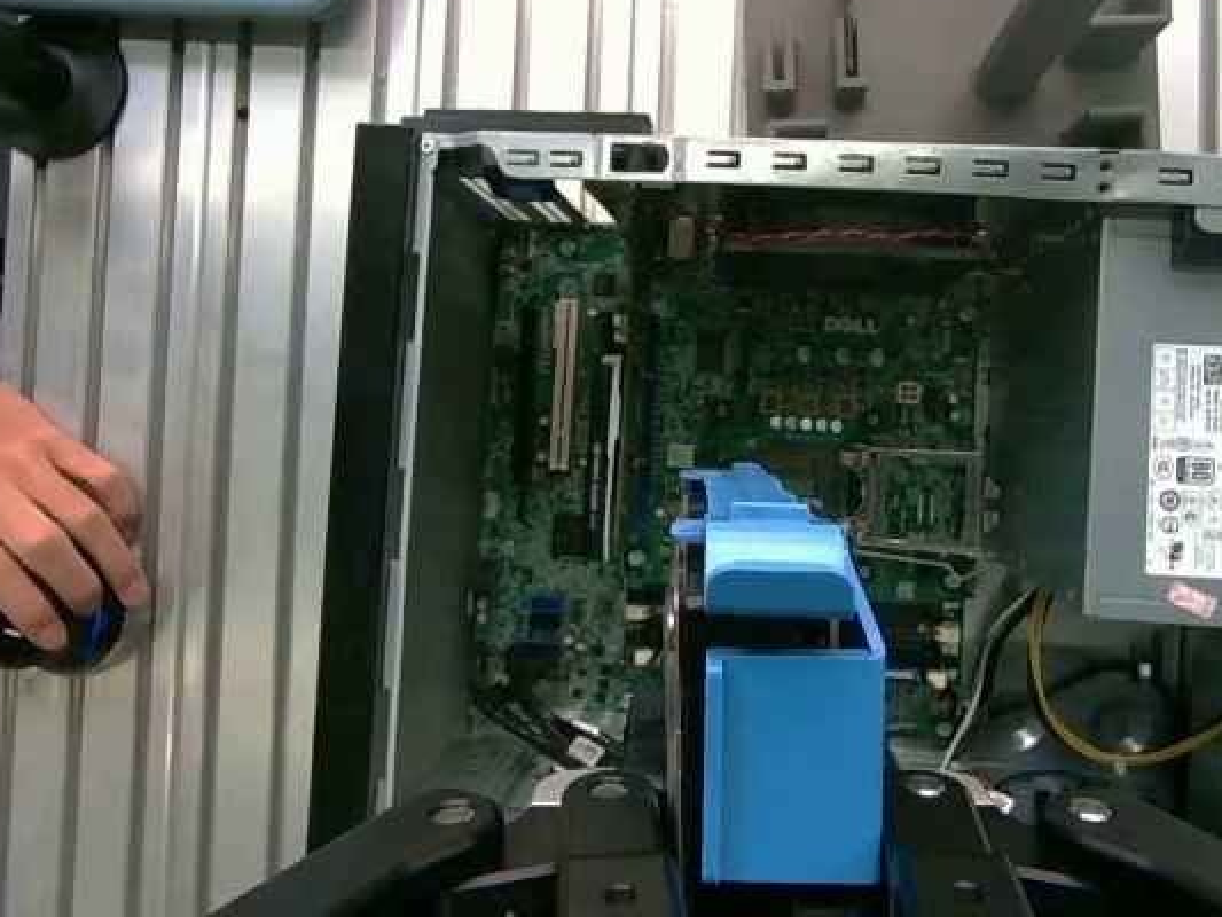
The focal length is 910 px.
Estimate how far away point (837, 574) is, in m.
0.111
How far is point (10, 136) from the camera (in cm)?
51.2
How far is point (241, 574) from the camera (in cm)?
49.6
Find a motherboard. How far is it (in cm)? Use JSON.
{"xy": [643, 365], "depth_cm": 42.3}
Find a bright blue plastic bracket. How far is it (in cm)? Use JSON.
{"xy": [796, 716], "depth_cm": 10.8}
